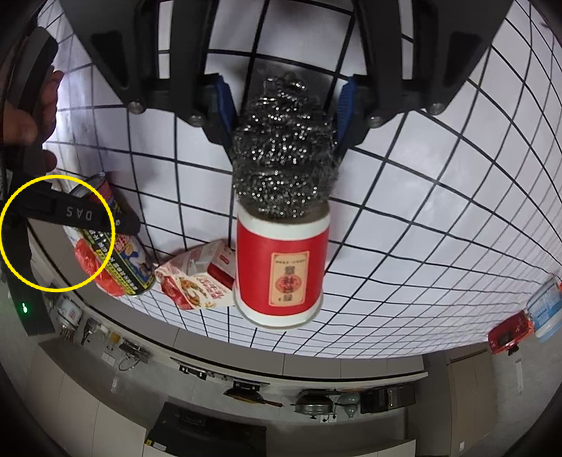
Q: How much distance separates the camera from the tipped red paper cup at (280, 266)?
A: Around 0.11 m
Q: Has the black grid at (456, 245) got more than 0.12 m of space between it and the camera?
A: Yes
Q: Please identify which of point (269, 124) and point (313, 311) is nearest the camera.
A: Point (269, 124)
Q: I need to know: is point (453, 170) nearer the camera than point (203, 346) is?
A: Yes
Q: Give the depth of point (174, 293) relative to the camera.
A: Around 0.21 m
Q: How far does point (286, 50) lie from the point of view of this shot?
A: Around 0.09 m
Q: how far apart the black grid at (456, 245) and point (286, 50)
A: Around 0.21 m
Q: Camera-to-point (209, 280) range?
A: Around 0.17 m
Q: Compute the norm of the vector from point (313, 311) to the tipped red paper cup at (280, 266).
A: Around 0.05 m
